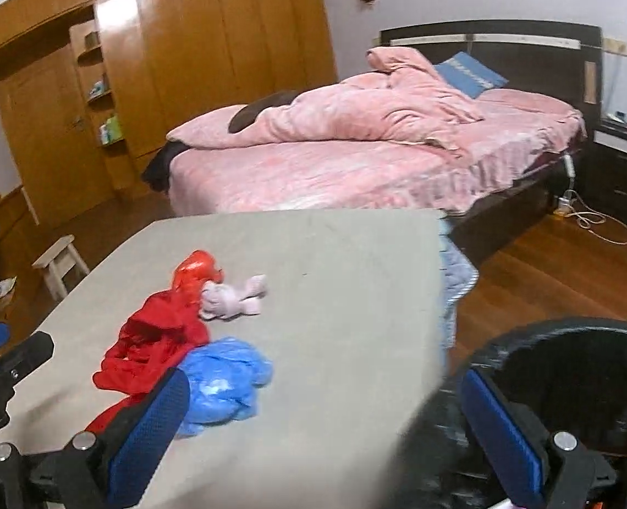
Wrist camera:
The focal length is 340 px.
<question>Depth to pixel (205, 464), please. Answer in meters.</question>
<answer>about 0.207 meters</answer>
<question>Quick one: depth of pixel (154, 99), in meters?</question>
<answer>about 2.632 meters</answer>
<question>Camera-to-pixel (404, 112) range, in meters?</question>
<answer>about 1.023 meters</answer>
